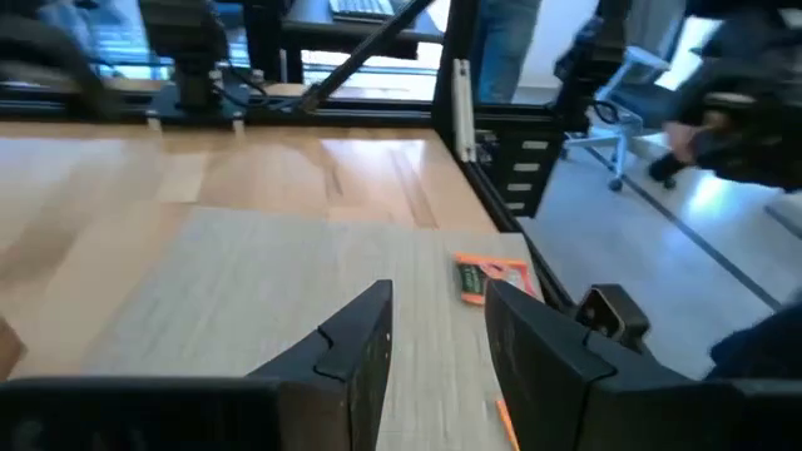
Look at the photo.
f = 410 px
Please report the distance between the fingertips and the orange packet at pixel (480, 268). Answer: Roughly 0.303m
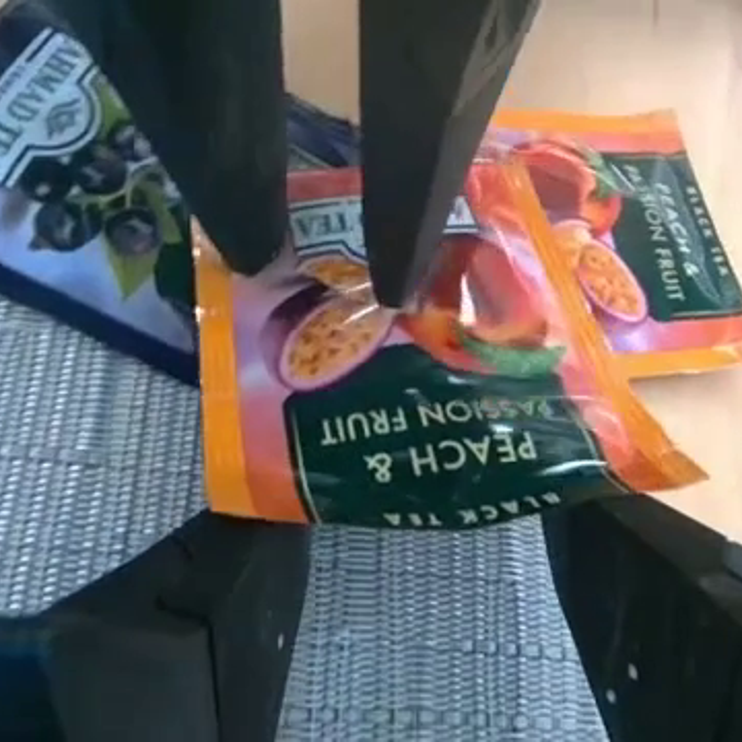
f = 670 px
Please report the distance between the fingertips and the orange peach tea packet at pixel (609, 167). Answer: Roughly 0.089m
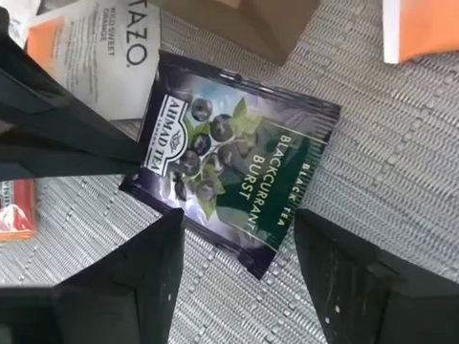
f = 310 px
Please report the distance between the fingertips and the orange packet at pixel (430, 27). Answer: Roughly 0.084m
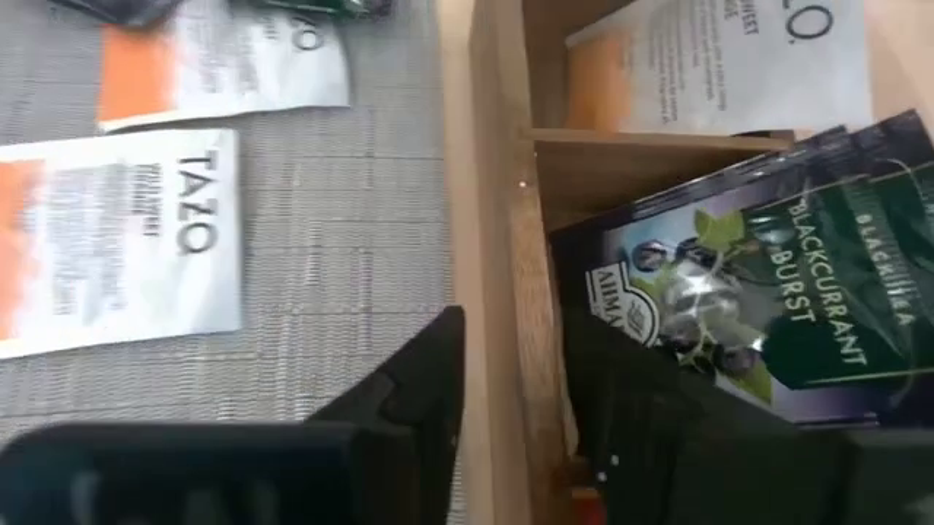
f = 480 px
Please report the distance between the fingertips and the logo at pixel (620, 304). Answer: Roughly 0.032m
